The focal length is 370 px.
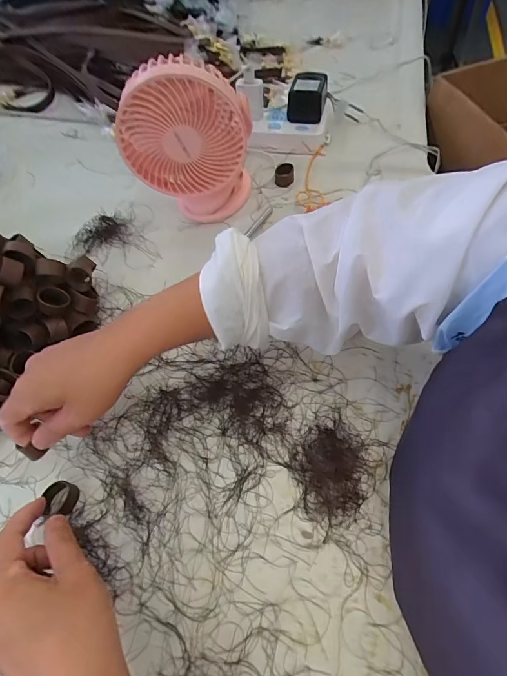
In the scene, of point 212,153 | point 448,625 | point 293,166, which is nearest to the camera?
point 448,625

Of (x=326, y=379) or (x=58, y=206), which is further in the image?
(x=58, y=206)

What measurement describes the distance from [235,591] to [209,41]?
77.9cm

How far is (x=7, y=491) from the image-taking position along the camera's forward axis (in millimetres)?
354

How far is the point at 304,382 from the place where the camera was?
38.6 cm

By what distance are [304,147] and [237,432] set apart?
42.2 cm

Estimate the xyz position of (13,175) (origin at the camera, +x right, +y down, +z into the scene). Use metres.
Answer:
(-0.360, -0.245, 0.563)

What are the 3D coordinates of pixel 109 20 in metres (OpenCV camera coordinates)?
(-0.258, -0.572, 0.675)

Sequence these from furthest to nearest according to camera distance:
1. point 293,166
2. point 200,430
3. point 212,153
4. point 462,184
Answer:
1. point 293,166
2. point 212,153
3. point 200,430
4. point 462,184

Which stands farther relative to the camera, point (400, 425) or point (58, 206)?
point (58, 206)

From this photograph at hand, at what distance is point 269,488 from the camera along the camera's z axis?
33.8 cm

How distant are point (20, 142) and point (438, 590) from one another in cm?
76.6

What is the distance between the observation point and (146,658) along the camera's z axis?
0.926 feet

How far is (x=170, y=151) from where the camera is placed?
40.7cm

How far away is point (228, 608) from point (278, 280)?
0.264 metres

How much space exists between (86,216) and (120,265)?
0.139 metres

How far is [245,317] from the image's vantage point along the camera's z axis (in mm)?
315

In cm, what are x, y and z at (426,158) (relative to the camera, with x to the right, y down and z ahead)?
(25.1, -26.0, 54.2)

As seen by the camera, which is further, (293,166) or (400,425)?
(293,166)

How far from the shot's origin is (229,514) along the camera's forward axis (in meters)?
0.329

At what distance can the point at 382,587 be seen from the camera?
0.291m

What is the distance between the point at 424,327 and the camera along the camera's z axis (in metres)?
0.278

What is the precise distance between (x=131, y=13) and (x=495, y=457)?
86.5 centimetres
